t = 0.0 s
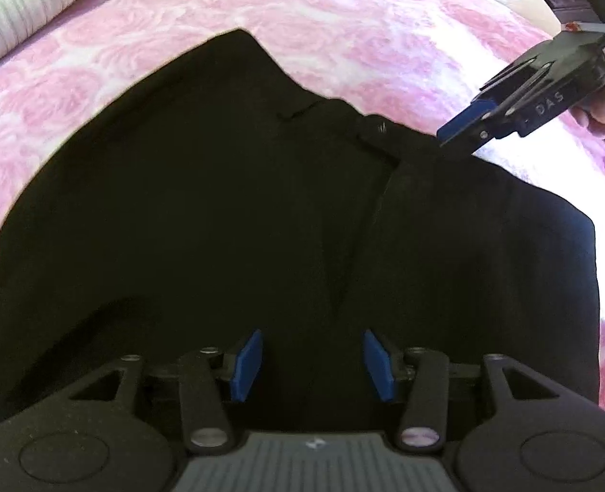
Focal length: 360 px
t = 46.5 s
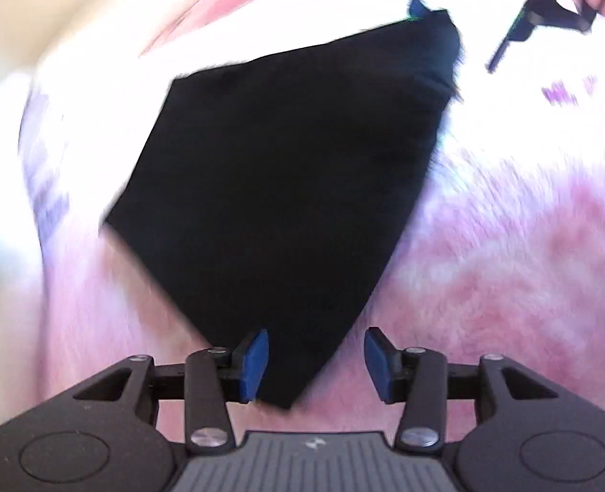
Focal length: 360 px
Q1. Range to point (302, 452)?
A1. It's 5.8 cm away.

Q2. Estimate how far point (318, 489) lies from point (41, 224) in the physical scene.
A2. Around 81.1 cm, point to point.

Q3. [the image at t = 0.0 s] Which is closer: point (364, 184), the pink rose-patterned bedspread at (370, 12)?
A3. I'd say point (364, 184).

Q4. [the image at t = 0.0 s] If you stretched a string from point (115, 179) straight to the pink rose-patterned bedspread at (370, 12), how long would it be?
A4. Roughly 39.9 cm in a straight line.

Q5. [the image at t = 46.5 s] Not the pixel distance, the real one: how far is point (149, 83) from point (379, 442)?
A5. Around 81.6 cm, point to point.

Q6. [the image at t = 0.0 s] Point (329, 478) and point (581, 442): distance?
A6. About 4.9 cm, straight-line.

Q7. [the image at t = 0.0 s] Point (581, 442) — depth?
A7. Approximately 4.5 cm.

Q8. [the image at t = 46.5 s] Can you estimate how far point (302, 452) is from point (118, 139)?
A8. About 72.3 cm, straight-line.

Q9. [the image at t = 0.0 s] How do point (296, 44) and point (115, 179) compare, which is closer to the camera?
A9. Should be point (115, 179).

